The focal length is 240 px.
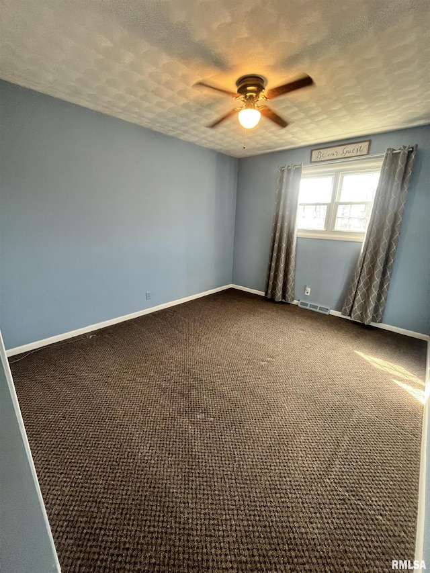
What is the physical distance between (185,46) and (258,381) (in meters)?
2.55

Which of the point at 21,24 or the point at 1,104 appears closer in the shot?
the point at 21,24

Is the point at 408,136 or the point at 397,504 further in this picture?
the point at 408,136

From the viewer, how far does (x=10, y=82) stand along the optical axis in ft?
6.61

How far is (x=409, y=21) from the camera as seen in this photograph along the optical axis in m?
1.29

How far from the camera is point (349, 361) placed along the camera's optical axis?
2475 mm

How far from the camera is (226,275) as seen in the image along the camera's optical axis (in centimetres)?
472

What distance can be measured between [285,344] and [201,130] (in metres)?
2.84

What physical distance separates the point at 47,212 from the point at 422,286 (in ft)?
14.1

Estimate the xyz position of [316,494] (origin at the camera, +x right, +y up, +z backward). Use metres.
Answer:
(0.55, -1.13, -1.28)

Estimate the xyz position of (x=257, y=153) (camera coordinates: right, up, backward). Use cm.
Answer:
(72, 223, -395)

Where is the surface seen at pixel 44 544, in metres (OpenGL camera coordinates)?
(-0.60, -0.91, -0.83)

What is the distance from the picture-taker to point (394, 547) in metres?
1.08

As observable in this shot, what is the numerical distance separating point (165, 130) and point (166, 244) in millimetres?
1463

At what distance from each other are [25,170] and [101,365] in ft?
6.42

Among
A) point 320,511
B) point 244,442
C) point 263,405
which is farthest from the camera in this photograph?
point 263,405

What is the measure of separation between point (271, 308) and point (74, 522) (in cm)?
323

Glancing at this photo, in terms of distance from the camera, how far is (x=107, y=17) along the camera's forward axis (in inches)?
51.7

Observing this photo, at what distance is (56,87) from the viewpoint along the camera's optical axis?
2.06 m

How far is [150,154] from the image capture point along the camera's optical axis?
3047 millimetres

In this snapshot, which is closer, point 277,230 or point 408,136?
point 408,136

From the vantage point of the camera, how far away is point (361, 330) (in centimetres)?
317

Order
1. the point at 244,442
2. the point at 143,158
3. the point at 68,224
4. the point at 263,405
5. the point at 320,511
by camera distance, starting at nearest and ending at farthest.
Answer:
the point at 320,511 → the point at 244,442 → the point at 263,405 → the point at 68,224 → the point at 143,158
